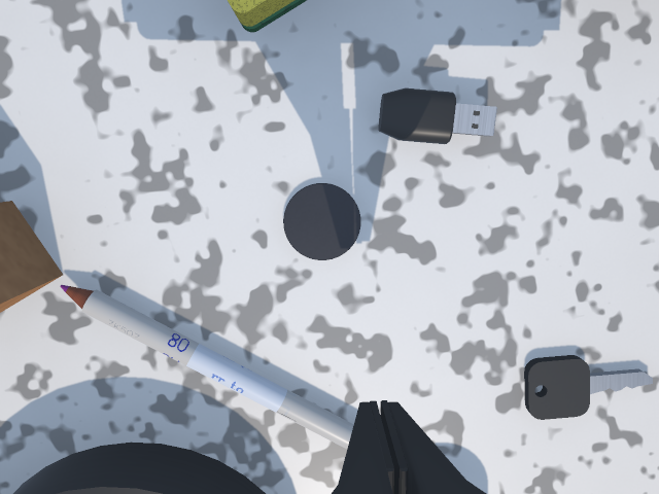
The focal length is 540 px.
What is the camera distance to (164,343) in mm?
161

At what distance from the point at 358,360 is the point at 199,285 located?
0.181 feet

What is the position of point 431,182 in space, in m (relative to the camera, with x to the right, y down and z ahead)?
(0.031, -0.019, 0.163)

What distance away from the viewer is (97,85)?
0.513ft

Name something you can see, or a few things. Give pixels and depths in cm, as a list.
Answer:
- coin [321,221]: 16.2 cm
- key [570,385]: 17.1 cm
- pen [211,364]: 16.3 cm
- plug [431,116]: 15.0 cm

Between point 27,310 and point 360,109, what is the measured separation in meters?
0.119

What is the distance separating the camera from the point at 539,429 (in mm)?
177

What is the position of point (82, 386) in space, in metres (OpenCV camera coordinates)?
(-0.078, 0.044, 0.171)

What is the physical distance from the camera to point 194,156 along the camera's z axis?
160 millimetres

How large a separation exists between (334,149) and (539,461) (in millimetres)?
122

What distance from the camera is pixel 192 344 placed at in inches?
6.46

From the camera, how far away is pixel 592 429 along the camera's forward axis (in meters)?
0.177

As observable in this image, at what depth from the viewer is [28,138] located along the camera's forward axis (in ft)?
0.520

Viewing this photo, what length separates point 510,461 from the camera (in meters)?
0.178

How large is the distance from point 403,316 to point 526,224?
0.047m
